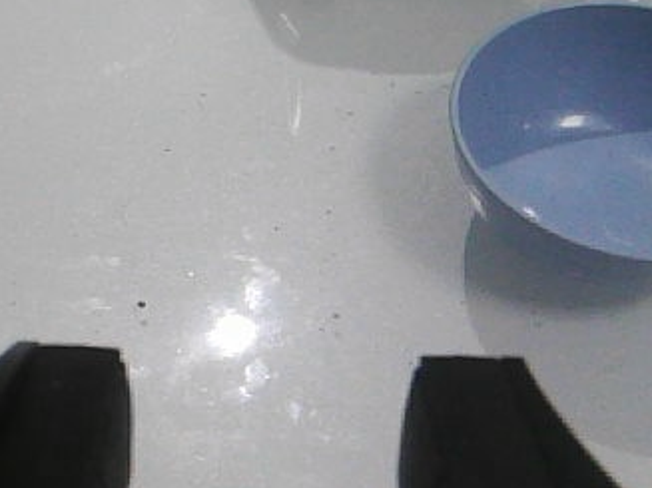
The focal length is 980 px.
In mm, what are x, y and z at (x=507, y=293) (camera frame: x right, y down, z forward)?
(72, 20, 398)

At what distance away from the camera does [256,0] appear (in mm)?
505

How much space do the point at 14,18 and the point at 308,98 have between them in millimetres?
164

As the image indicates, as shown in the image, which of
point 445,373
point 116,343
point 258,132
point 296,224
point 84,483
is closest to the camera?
point 84,483

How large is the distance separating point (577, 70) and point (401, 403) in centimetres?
17.1

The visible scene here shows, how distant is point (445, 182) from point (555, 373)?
100 millimetres

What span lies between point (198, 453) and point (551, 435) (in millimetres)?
268

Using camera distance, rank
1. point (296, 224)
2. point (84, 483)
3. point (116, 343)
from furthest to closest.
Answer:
point (296, 224) → point (116, 343) → point (84, 483)

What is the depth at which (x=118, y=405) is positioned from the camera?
0.107 m

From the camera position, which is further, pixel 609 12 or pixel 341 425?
pixel 609 12

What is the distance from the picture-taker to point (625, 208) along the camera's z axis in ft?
1.382

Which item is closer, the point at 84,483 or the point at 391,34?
the point at 84,483

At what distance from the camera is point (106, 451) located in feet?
0.325

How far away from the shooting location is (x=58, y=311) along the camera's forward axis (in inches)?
15.35

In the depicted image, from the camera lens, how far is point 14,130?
449 mm

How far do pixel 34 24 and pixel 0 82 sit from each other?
1.73 inches

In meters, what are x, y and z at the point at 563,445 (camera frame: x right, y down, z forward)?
(0.023, 0.020, 0.099)

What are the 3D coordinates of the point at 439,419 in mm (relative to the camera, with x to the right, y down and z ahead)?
(12, 18, 103)

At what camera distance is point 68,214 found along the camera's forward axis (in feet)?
1.377

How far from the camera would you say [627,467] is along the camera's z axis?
1.163 feet

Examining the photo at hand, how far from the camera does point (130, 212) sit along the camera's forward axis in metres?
0.421

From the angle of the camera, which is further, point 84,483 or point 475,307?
point 475,307

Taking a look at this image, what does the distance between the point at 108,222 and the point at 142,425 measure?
0.098 metres
